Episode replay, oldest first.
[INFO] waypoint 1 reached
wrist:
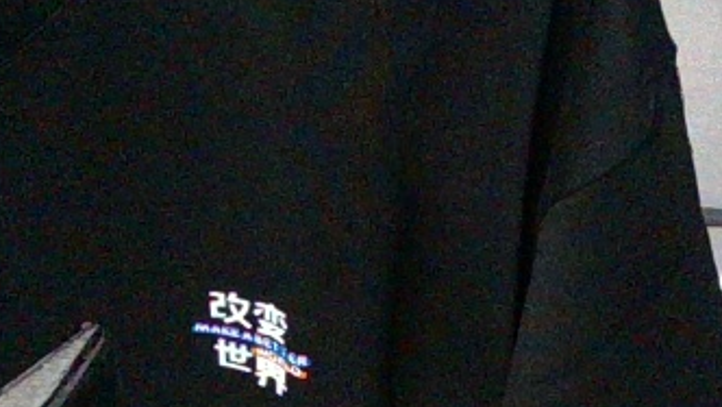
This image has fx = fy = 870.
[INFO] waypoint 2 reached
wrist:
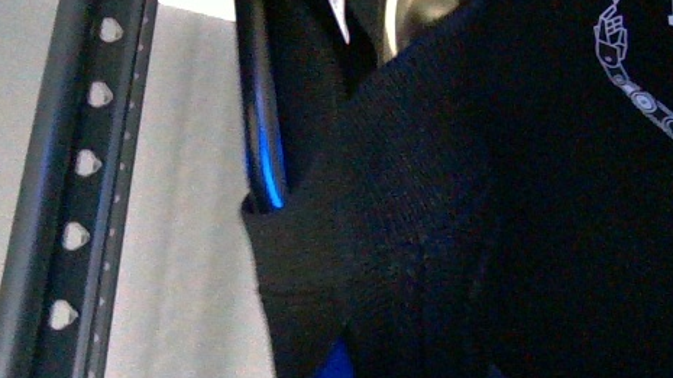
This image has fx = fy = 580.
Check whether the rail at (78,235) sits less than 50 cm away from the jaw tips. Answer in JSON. {"estimate": true}
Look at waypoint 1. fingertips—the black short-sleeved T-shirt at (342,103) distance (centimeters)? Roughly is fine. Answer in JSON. {"estimate_cm": 17}
